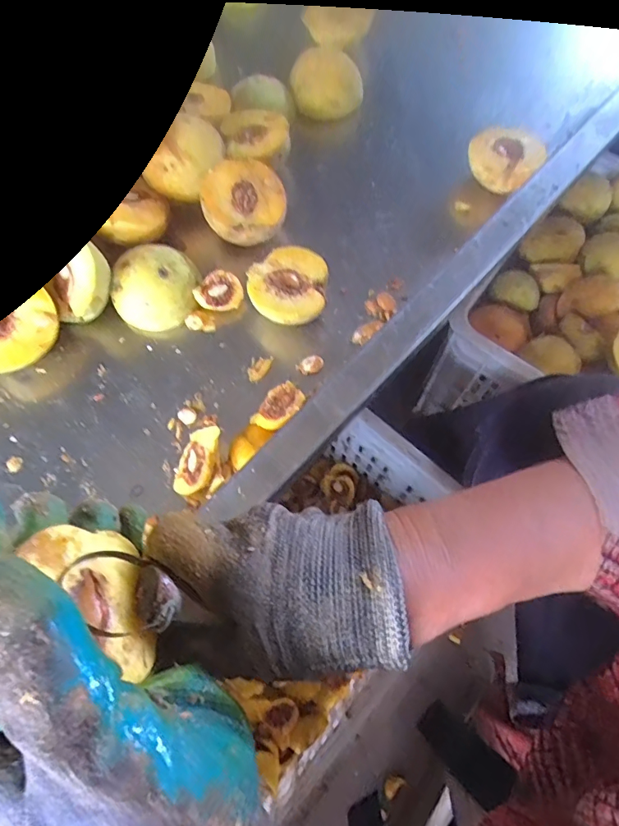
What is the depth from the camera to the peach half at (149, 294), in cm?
37.0
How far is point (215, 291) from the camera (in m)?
0.367
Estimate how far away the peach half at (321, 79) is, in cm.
44.9
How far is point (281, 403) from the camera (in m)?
0.333
